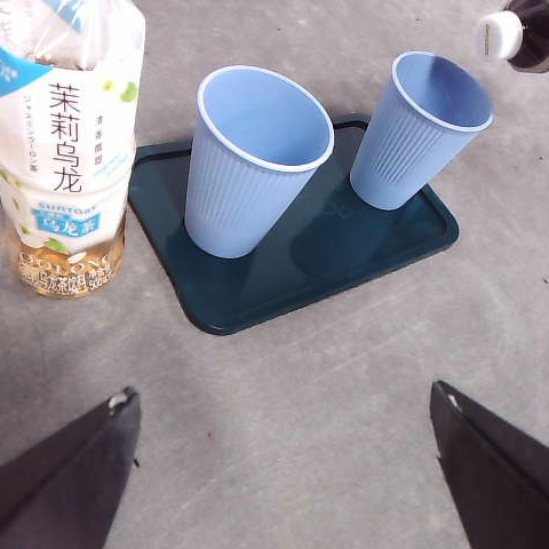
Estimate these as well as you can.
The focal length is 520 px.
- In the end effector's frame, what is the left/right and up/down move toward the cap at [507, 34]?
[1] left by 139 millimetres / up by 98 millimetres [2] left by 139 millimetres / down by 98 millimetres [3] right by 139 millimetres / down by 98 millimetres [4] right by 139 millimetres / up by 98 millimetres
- 4
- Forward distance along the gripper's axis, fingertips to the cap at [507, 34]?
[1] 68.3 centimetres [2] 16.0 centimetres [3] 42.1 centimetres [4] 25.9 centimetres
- 4
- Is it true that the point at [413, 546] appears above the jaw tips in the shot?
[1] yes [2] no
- 2
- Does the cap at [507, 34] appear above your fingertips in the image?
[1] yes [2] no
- 1
